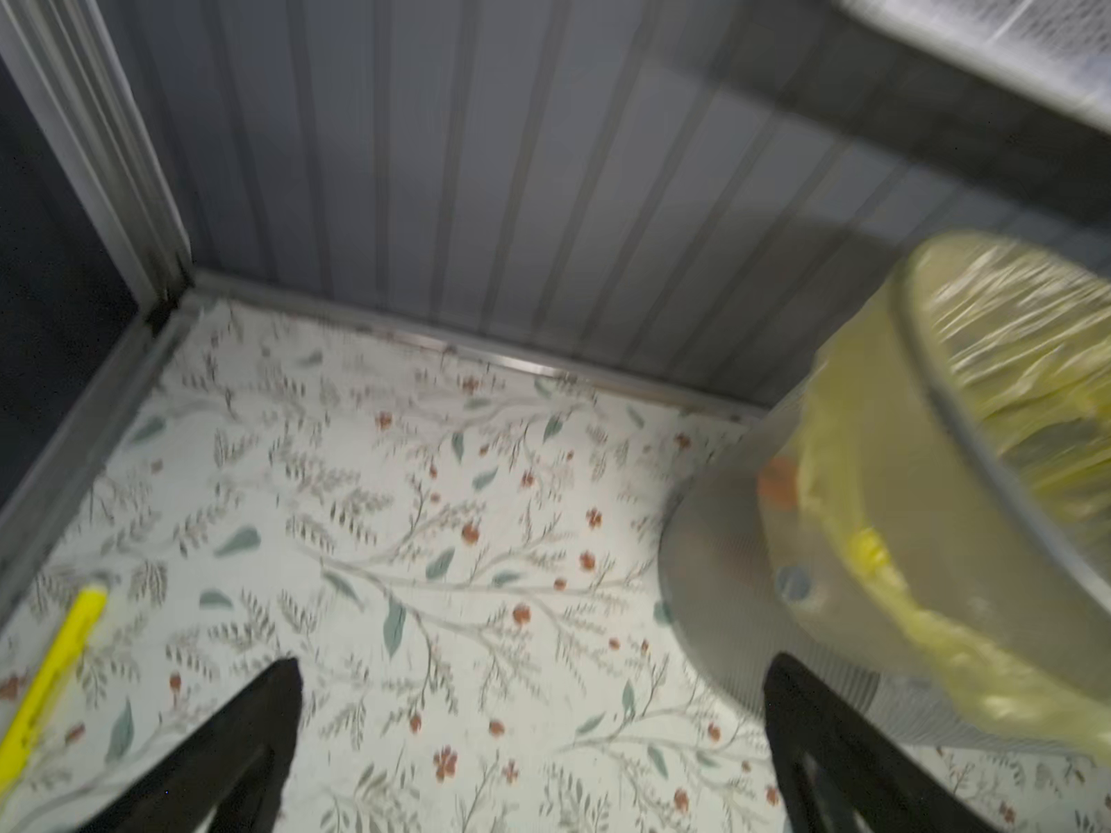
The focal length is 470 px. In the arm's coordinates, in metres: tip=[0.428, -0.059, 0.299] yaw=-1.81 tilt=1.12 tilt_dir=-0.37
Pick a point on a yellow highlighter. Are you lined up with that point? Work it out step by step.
Yellow highlighter: pixel (44, 685)
Going straight down, the gripper lands at: (423, 750)
Gap right in the picture ≈ -0.223 m
Gap up in the picture ≈ 0.026 m
Picture right, in the arm's axes = (cos(yaw), sin(yaw)) = (cos(-1.81), sin(-1.81)) = (-0.237, -0.972)
Picture up, in the arm's axes = (-sin(yaw), cos(yaw)) = (0.972, -0.237)
Move = gap right × picture right + gap up × picture up = -0.223 × (-0.237, -0.972) + 0.026 × (0.972, -0.237) = (0.078, 0.211) m
New position = tip + move = (0.428, -0.059) + (0.078, 0.211) = (0.506, 0.152) m
Length of the move = √(0.078² + 0.211²) = 0.225 m
Lined up (within 0.02 m)? 0.225 ≥ 0.02, so no
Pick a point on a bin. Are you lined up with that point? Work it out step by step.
Bin: pixel (801, 576)
Going straight down, the gripper lands at: (423, 750)
Gap right in the picture ≈ 0.211 m
Gap up in the picture ≈ 0.081 m
Picture right, in the arm's axes = (cos(yaw), sin(yaw)) = (cos(-1.81), sin(-1.81)) = (-0.237, -0.972)
Picture up, in the arm's axes = (-sin(yaw), cos(yaw)) = (0.972, -0.237)
Move = gap right × picture right + gap up × picture up = 0.211 × (-0.237, -0.972) + 0.081 × (0.972, -0.237) = (0.029, -0.224) m
New position = tip + move = (0.428, -0.059) + (0.029, -0.224) = (0.457, -0.283) m
Length of the move = √(0.029² + (-0.224)²) = 0.226 m
Lined up (within 0.02 m)? 0.226 ≥ 0.02, so no
